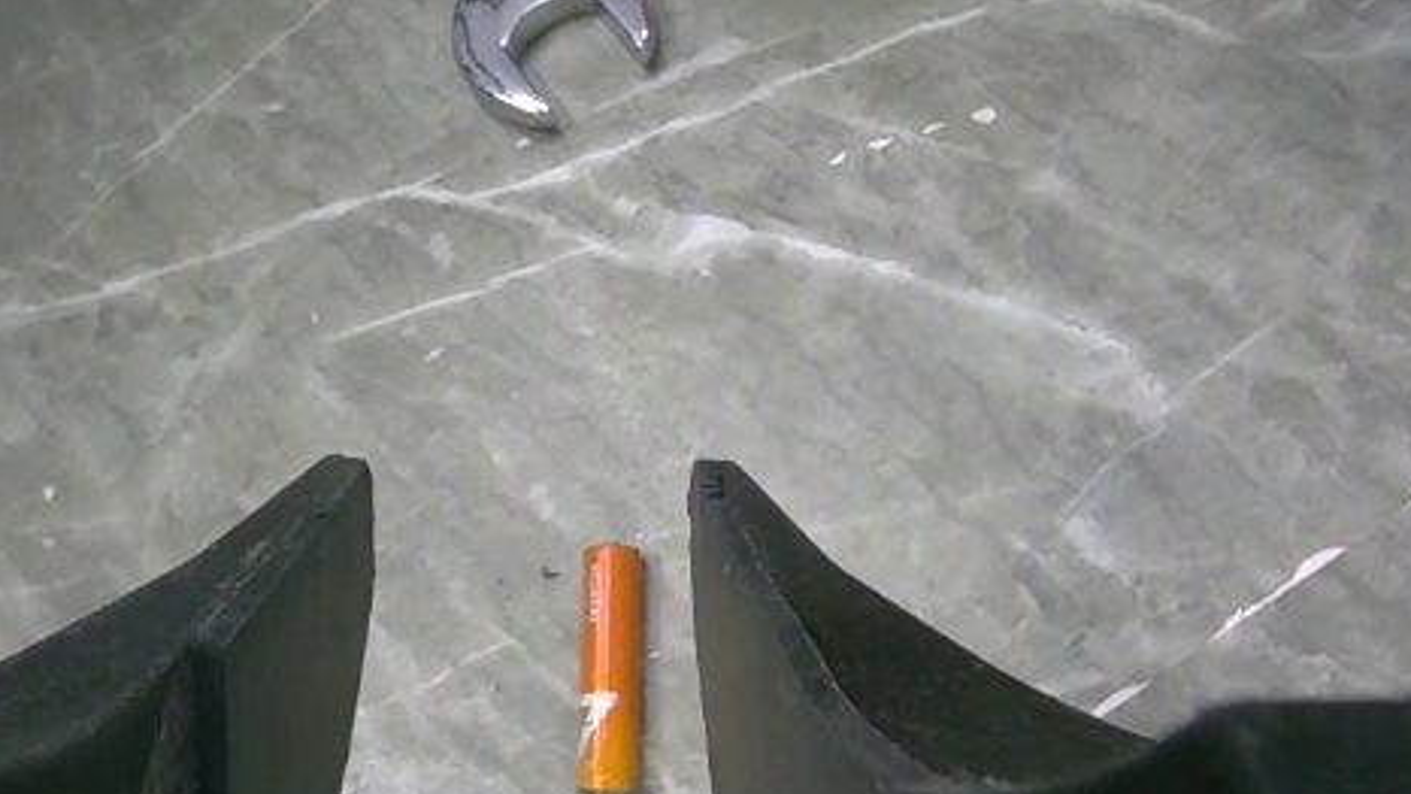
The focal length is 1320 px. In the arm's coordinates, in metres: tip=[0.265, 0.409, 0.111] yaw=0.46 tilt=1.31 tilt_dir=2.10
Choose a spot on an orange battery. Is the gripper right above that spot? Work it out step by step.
Orange battery: pixel (619, 577)
Spot straight below the gripper: (683, 648)
Error right in the picture ≈ -0.010 m
Error up in the picture ≈ 0.012 m
Picture right, in the arm's axes = (cos(yaw), sin(yaw)) = (cos(0.46), sin(0.46)) = (0.896, 0.444)
Picture up, in the arm's axes = (-sin(yaw), cos(yaw)) = (-0.444, 0.896)
Move = error right × picture right + error up × picture up = -0.010 × (0.896, 0.444) + 0.012 × (-0.444, 0.896) = (-0.014, 0.006) m
New position = tip + move = (0.265, 0.409) + (-0.014, 0.006) = (0.251, 0.415) m
Distance to move = √((-0.014)² + 0.006²) = 0.015 m
Lined up (within 0.02 m)? 0.015 < 0.02, so yes
